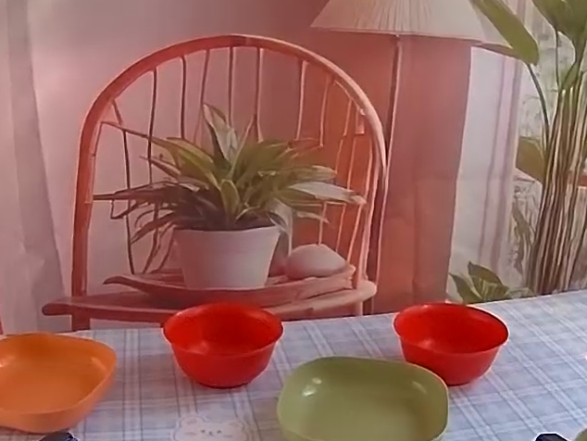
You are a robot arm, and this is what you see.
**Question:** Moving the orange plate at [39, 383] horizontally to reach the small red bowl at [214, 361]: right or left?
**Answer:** Right.

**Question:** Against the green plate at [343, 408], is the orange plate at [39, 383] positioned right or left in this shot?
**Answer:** Left.

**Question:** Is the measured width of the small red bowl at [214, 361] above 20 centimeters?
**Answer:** No.

